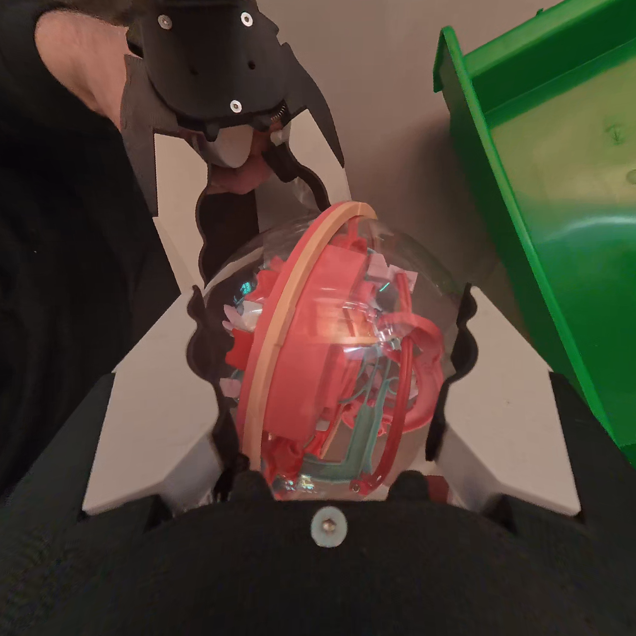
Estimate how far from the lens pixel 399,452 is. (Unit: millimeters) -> 140mm
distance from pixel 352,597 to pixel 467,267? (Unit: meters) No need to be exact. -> 0.24m
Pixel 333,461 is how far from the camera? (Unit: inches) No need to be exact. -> 5in
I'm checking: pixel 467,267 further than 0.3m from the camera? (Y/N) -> N
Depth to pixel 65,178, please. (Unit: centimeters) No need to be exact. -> 33cm
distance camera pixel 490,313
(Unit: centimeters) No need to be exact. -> 11cm
